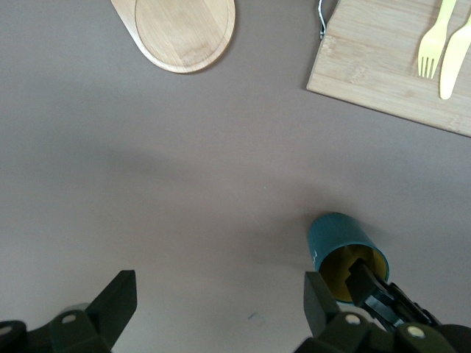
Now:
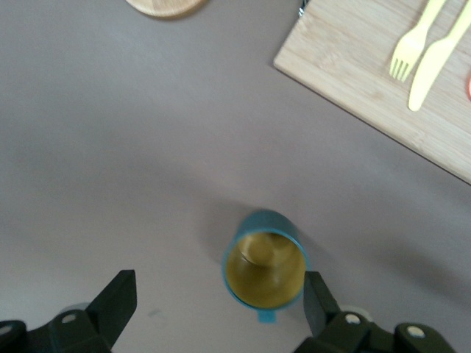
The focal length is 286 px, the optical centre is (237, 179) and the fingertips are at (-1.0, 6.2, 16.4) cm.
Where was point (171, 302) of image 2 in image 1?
[265, 304]
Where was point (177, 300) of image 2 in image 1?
[270, 301]
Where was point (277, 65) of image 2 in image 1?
[310, 89]
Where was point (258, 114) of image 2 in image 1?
[302, 134]
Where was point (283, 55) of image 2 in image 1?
[315, 80]
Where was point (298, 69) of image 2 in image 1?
[331, 89]
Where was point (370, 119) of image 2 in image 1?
[406, 115]
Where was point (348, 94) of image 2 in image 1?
[382, 99]
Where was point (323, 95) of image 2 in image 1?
[359, 104]
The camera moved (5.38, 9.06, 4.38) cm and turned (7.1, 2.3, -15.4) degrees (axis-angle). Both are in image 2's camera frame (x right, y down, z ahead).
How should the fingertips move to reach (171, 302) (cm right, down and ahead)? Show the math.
In image 1: (265, 304)
Lens distortion: small
Without the rotation = (265, 304) rotated by (-7.1, -2.3, 15.4) degrees = (214, 350)
Parallax in y = 350 - 302 = 48 px
Pixels from centre = 350 - 179 = 171 px
Depth = (focal length * move down - pixels from centre * move ahead) / parallax = (286 * 9.06 - 171 * 4.38) / 48 = (2591.16 - 748.98) / 48 = 1842.18 / 48 = 38.4 cm
Right of the camera = (x - centre x) * depth / focal length = (171 - 237) * 38.4 / 286 = -8.9 cm
Down from the camera = (y - centre y) * depth / focal length = (302 - 179) * 38.4 / 286 = 16.5 cm
Offset = (right, down, depth) - fingertips = (-8.9, 16.5, 38.4) - (-1.0, 6.2, 16.4) = (-7.9, 10.3, 22.0) cm
Between the fingers? no
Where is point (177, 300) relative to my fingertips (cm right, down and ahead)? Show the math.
In image 1: (270, 301)
Lens distortion: small
Without the rotation = (270, 301) rotated by (-7.1, -2.3, 15.4) degrees = (220, 348)
Parallax in y = 348 - 300 = 48 px
Pixels from centre = 348 - 179 = 169 px
Depth = (focal length * move down - pixels from centre * move ahead) / parallax = (286 * 9.06 - 169 * 4.38) / 48 = (2591.16 - 740.22) / 48 = 1850.94 / 48 = 38.6 cm
Right of the camera: about -8.2 cm
Down from the camera: about 16.4 cm
Offset = (right, down, depth) - fingertips = (-8.2, 16.4, 38.6) - (-1.0, 6.2, 16.4) = (-7.2, 10.2, 22.2) cm
Between the fingers? no
